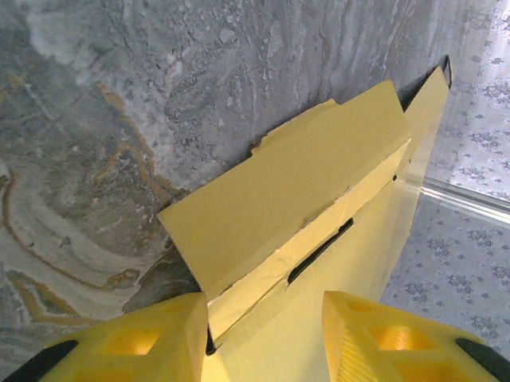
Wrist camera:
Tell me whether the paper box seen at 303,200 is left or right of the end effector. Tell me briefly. I'd say right.
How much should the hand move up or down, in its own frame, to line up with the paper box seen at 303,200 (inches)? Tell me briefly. Should be 0.8 inches up.
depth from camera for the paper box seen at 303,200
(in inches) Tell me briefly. 4.5 inches from the camera.
